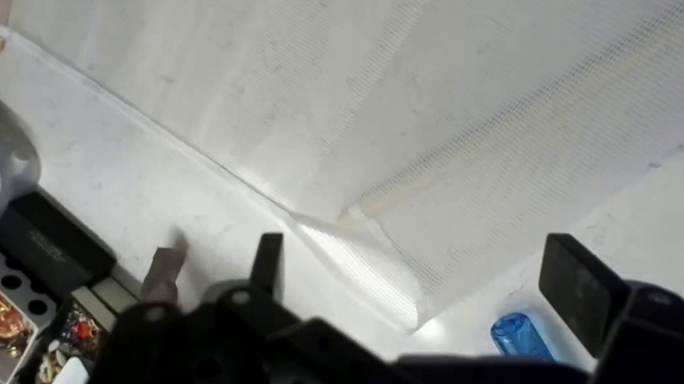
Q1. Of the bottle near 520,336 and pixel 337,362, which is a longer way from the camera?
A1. The bottle near 520,336

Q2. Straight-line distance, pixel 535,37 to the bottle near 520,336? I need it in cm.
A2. 21.2 cm

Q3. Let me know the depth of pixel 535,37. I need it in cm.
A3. 31.5 cm

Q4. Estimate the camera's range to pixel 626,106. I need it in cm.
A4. 31.5 cm

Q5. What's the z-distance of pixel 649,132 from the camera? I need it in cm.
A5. 31.6 cm

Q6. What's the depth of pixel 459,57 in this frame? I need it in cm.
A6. 33.0 cm

